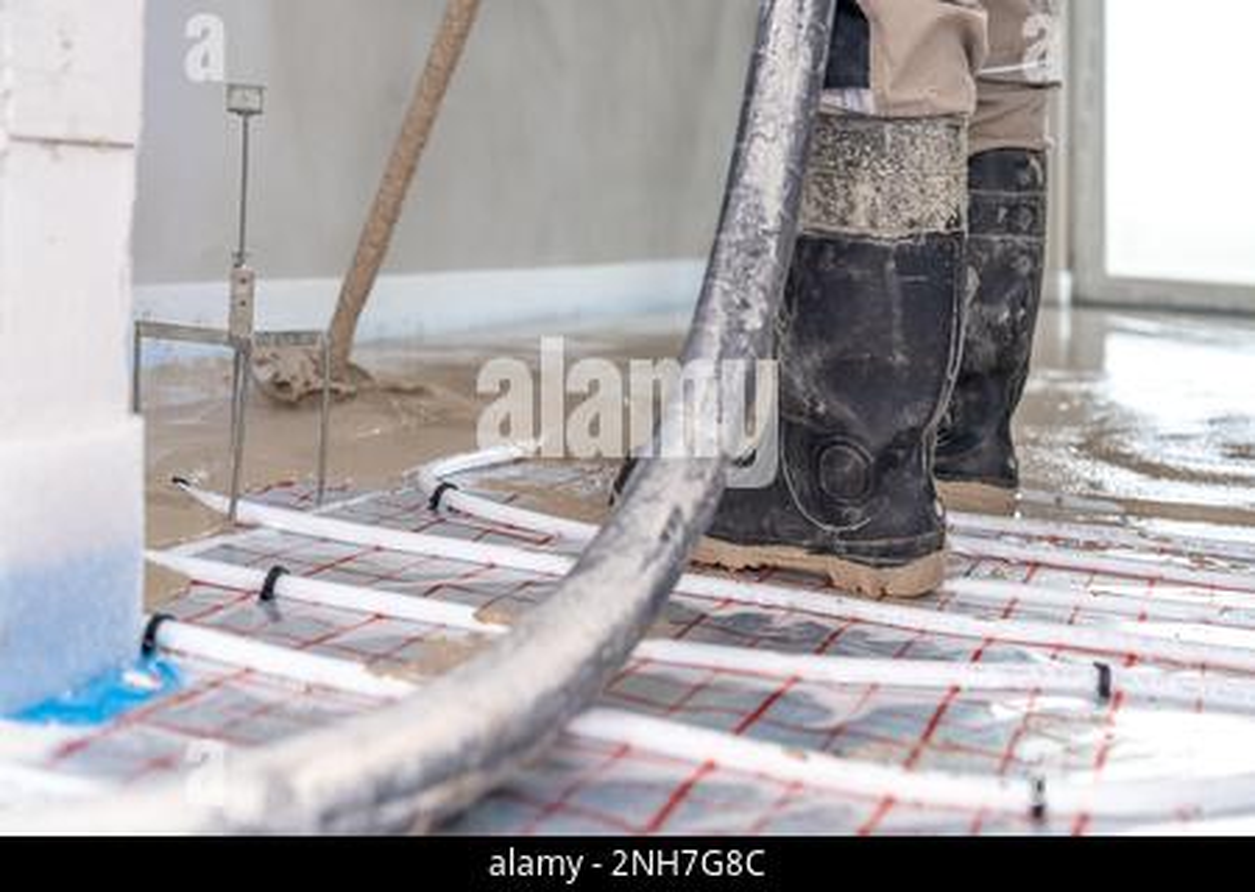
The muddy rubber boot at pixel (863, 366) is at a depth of 1.9 m.
